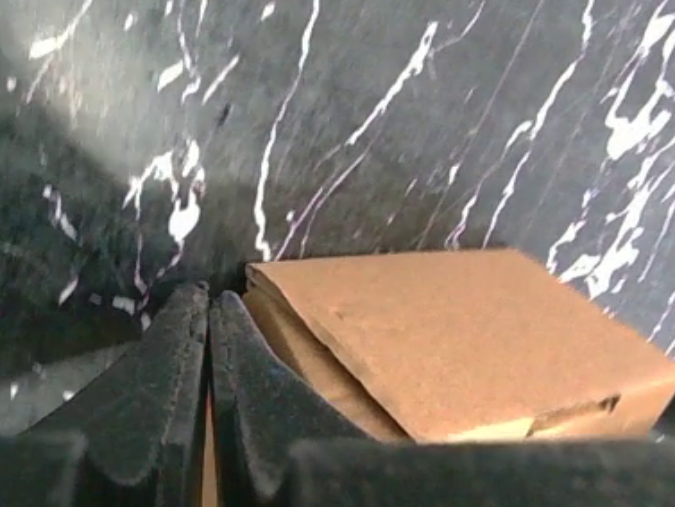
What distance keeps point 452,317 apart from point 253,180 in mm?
52

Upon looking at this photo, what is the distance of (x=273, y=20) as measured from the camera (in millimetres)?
125

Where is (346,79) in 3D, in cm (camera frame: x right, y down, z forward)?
(0.1, -3.2, 14.3)

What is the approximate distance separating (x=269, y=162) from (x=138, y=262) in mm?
30

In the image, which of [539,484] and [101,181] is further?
[101,181]

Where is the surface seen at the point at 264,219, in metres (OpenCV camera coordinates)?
(-0.015, -0.007, 0.150)

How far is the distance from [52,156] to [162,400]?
46 millimetres

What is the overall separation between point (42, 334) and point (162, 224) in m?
0.028

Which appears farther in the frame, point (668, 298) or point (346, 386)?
point (668, 298)

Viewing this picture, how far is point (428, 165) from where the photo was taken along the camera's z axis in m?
0.172

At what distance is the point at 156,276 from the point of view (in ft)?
0.456

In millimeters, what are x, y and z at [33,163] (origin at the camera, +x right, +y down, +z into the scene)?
(-46, -13, 111)

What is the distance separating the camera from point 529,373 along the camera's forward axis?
15.7 cm

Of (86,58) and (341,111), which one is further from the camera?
(341,111)

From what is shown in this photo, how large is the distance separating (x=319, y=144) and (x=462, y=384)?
0.168 ft

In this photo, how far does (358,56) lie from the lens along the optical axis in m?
0.142

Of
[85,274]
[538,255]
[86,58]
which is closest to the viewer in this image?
[86,58]

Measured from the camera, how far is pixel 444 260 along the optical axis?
0.613 ft

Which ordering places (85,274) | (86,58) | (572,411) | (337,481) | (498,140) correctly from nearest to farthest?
(337,481) → (86,58) → (85,274) → (572,411) → (498,140)

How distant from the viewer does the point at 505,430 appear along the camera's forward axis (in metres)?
0.145

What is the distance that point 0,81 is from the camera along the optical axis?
10.2cm

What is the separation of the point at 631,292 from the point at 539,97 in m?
0.119

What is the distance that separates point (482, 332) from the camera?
0.539 ft
